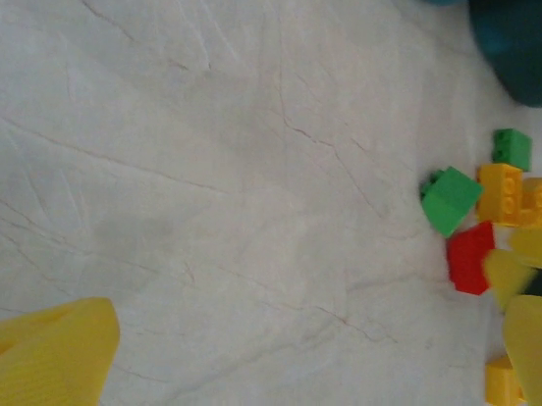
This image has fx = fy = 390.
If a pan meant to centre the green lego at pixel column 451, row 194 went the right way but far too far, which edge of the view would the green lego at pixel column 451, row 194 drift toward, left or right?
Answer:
Left
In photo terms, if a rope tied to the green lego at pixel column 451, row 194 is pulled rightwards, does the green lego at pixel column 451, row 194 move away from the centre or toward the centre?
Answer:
Away from the centre
